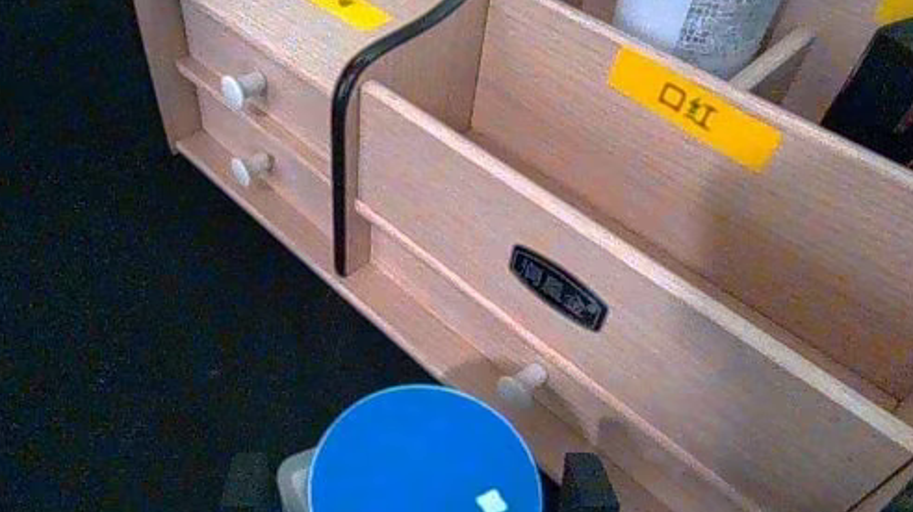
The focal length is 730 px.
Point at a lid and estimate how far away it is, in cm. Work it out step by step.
Pixel: (425, 490)
Edge pixels: (308, 497), (540, 497)
Size in pixels = 540 - 308 = 232 px
True size: about 5.2 cm
Distance from the camera = focal length * true size / size in pixels = 730 * 5.2 / 232 = 16.4 cm
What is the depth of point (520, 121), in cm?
25.1
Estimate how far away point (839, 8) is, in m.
0.215
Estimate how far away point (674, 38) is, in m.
0.208
